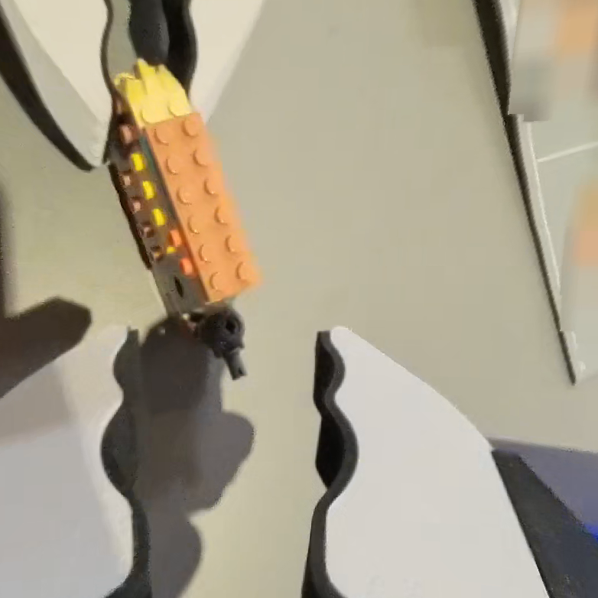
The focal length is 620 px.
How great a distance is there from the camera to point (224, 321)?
0.181m

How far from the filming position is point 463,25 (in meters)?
0.268

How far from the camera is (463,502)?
85mm

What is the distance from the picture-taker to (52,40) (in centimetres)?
15.1

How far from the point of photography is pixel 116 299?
0.194 m

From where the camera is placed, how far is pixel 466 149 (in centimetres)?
26.3

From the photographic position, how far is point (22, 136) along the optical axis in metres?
0.188

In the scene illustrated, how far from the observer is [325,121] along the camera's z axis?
23.6cm
